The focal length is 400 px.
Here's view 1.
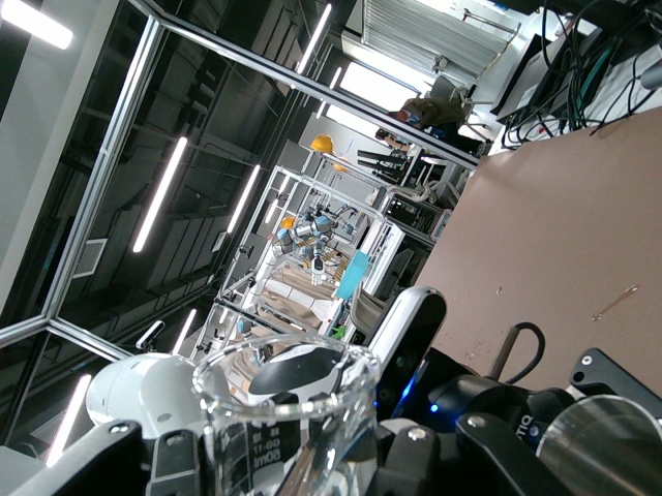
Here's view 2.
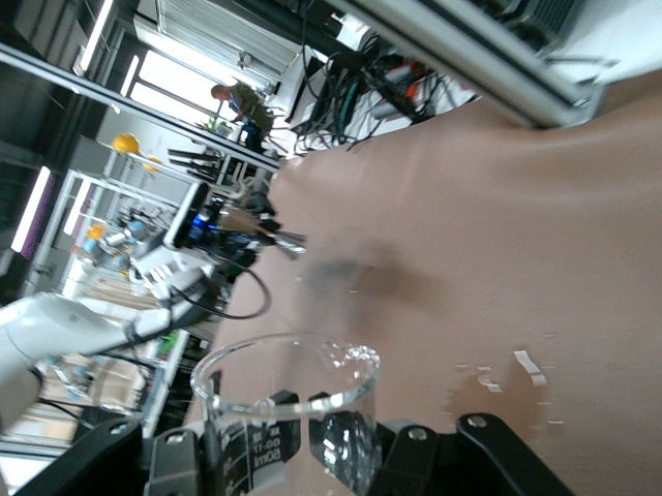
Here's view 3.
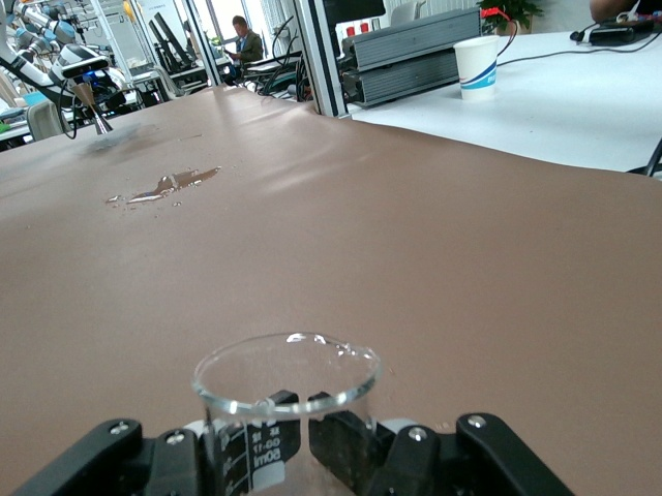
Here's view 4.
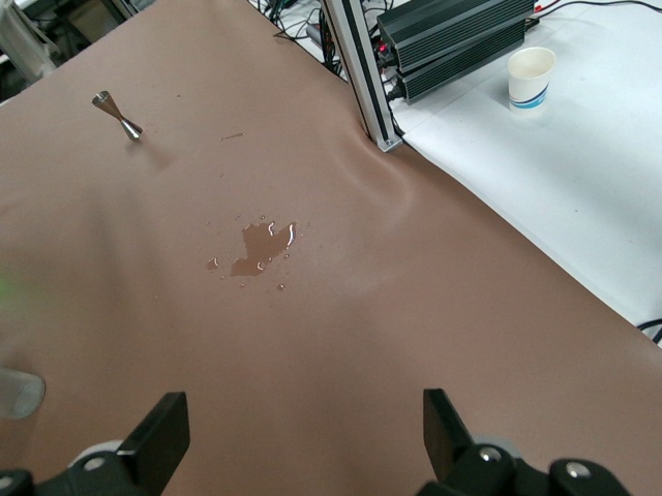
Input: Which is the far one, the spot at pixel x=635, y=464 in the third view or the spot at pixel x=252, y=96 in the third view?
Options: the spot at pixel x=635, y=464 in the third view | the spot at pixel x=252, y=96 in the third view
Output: the spot at pixel x=252, y=96 in the third view
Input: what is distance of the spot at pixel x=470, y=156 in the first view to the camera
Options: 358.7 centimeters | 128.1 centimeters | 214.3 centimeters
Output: 128.1 centimeters
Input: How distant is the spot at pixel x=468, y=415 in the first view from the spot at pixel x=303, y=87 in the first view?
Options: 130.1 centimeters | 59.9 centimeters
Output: 130.1 centimeters
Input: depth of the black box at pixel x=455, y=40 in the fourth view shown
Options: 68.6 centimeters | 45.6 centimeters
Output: 68.6 centimeters
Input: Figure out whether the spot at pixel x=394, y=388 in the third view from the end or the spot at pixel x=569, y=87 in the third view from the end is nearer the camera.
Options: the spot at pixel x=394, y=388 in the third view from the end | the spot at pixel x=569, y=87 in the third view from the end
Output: the spot at pixel x=569, y=87 in the third view from the end
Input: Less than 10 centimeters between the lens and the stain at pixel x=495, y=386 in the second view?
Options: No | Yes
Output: No
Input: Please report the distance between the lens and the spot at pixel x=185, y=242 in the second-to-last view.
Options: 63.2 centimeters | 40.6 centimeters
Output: 40.6 centimeters
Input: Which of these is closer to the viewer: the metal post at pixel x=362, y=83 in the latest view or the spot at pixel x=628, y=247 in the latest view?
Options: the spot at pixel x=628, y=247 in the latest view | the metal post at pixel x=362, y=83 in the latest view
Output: the spot at pixel x=628, y=247 in the latest view
